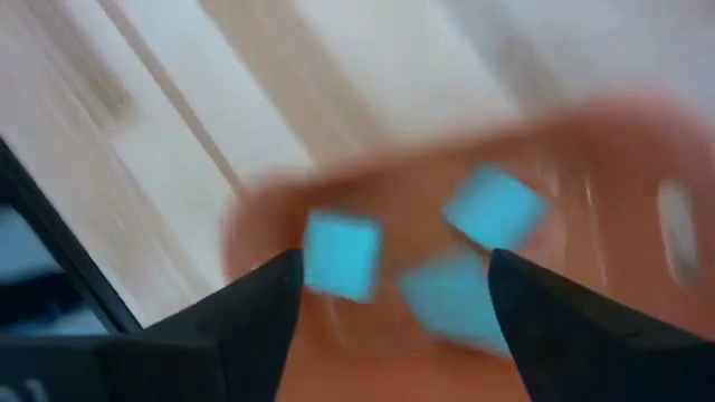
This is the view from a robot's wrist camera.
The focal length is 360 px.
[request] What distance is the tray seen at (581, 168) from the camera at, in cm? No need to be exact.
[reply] 16 centimetres.
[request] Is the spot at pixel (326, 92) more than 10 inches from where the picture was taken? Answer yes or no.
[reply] No.
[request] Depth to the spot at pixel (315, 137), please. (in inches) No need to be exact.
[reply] 7 inches.
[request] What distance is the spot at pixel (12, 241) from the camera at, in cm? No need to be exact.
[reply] 20 centimetres.
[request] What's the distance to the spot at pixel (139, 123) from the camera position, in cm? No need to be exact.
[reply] 18 centimetres.
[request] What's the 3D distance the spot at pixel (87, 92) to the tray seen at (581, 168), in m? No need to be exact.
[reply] 0.24 metres.
